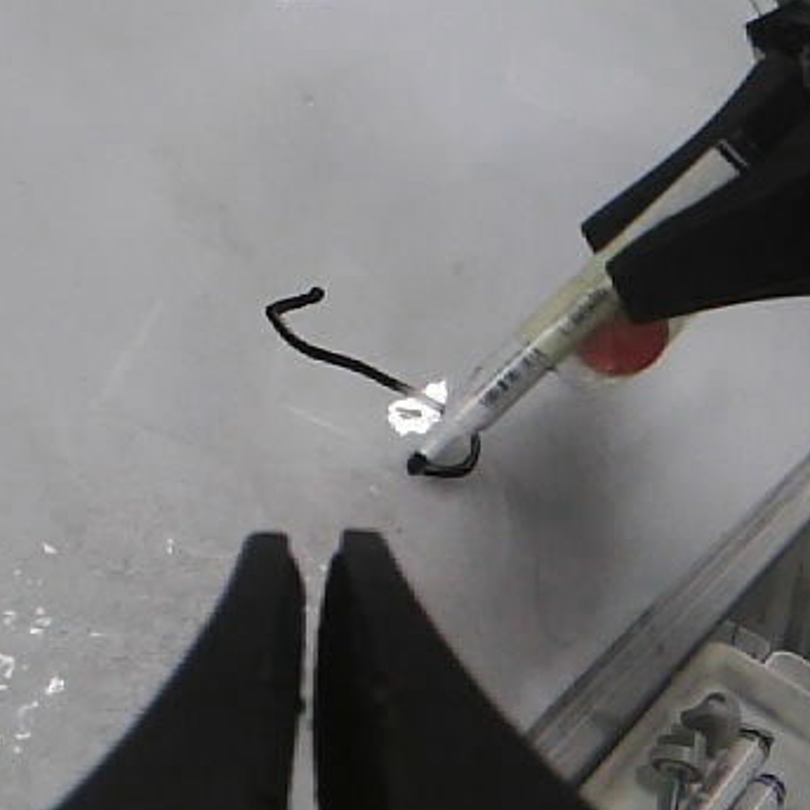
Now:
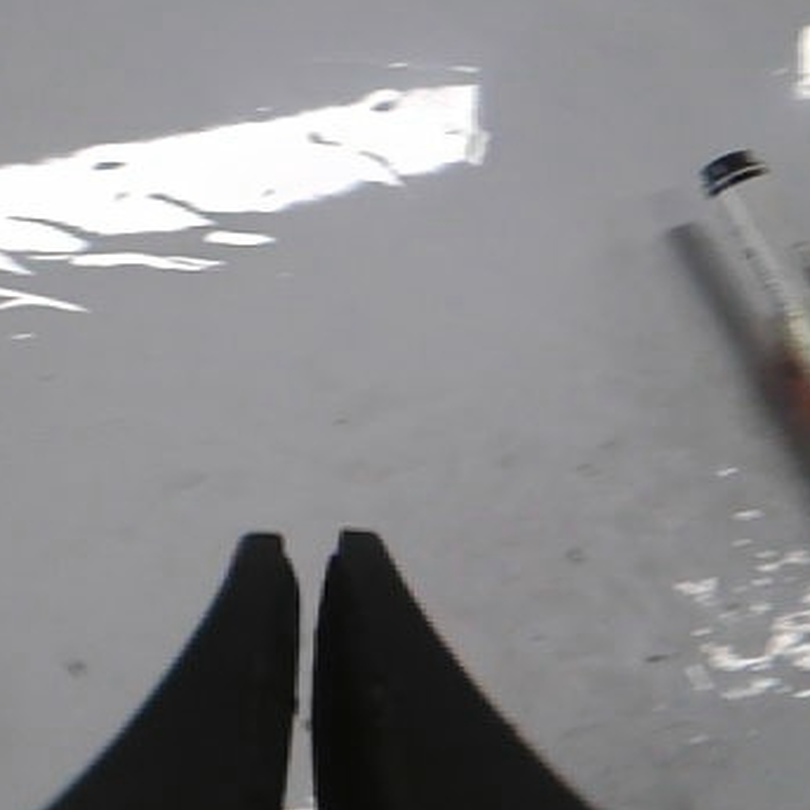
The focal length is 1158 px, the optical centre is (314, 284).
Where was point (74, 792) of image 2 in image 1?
on the gripper
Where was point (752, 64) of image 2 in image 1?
[115, 153]
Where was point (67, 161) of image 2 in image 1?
out of view
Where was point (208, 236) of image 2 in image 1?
out of view
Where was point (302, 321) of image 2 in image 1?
out of view
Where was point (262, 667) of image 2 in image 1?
on the gripper
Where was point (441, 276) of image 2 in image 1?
out of view
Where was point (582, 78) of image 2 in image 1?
out of view
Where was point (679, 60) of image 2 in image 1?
[34, 157]
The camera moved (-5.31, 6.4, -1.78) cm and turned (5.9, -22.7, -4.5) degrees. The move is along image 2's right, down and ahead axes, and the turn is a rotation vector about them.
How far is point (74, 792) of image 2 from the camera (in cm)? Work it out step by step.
In image 1: it moves with the camera, so can't triangulate
Depth by eye ≈ 7.0 cm
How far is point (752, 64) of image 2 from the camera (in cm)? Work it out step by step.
In image 1: (115, 153)
Lens distortion: small
Corrected for the turn = (115, 153) rotated by (-5.9, 22.7, 4.5) degrees = (586, 276)
Parallax in y = 276 - 64 = 212 px
Pixels from centre = 276 - 284 = -8 px
Depth = (focal length · move down - pixels from centre · move ahead) / parallax = (1158 · 6.4 - (-8) · (-1.78)) / 212 = (7411.2 - 14.24) / 212 = 7396.96 / 212 = 34.9 cm
